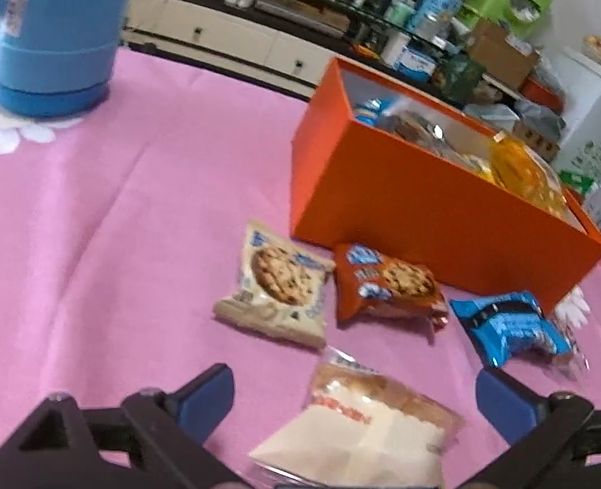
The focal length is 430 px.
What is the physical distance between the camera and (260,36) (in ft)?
4.76

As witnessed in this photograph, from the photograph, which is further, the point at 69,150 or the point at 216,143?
the point at 216,143

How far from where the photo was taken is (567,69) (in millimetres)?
1701

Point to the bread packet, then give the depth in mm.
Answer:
[361,424], 179 mm

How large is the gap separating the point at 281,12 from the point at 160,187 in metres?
1.43

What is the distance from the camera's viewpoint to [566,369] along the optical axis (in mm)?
339

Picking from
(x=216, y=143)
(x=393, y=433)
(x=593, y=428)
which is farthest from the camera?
(x=216, y=143)

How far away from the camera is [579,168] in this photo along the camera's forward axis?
1757 millimetres

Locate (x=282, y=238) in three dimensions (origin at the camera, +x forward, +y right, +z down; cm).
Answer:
(32.3, -1.4, -0.5)

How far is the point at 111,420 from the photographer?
0.280 ft

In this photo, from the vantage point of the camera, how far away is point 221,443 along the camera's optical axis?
190mm

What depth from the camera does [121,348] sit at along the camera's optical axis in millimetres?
209

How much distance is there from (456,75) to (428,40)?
0.588 ft

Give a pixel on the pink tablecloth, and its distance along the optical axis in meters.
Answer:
(59,242), 0.242 meters

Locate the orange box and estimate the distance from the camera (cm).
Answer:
(418, 207), 31.3 cm

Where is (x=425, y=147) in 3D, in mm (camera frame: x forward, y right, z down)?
(357, 108, -86)

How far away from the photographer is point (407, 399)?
19.1cm

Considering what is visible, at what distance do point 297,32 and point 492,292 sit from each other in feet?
4.55

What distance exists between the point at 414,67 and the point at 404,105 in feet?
4.06

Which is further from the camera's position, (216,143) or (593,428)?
(216,143)
